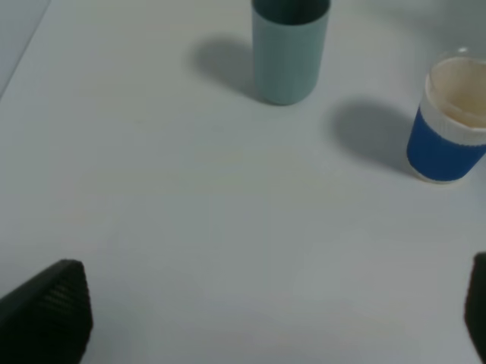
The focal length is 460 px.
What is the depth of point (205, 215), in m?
0.383
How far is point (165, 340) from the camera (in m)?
0.328
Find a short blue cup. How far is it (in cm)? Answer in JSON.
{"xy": [447, 133], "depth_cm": 33.6}
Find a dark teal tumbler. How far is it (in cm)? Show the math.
Location: (291, 49)
Edges: (253, 52), (322, 52)
Size in the image = 322 - 253 = 69 px
Actual size: about 6.1 cm
Depth = focal length * actual size / size in the image = 460 * 6.1 / 69 = 40.7 cm
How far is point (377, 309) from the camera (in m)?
0.336
